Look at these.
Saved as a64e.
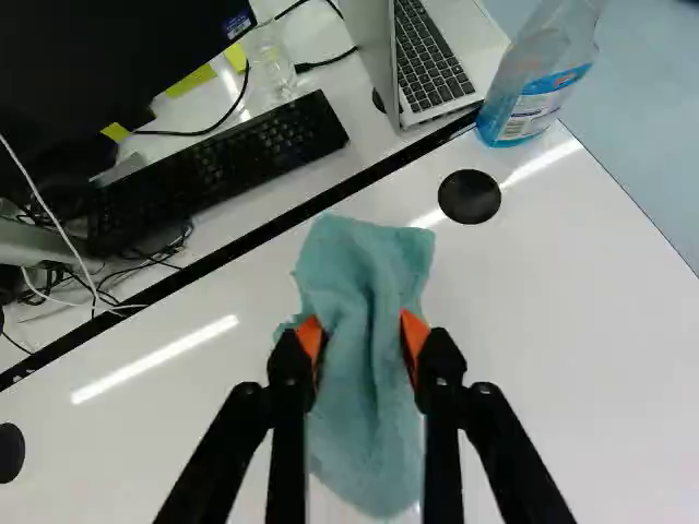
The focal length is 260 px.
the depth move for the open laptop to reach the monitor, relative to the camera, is closer
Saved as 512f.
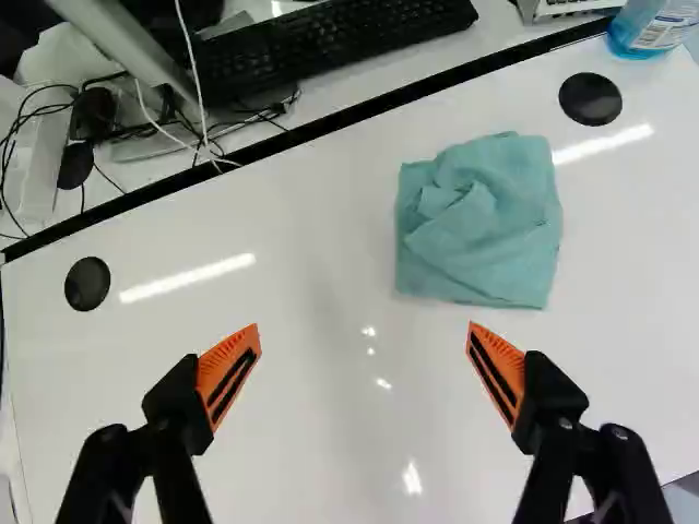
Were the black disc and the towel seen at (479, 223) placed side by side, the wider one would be the towel.
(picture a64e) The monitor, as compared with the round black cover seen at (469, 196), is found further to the left in the image.
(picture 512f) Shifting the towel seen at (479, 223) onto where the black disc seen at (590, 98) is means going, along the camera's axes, 18.9 cm right, 19.2 cm up and 4.7 cm forward.
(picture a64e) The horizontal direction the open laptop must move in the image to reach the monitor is left.
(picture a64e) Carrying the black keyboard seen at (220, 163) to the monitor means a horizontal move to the left in the frame.
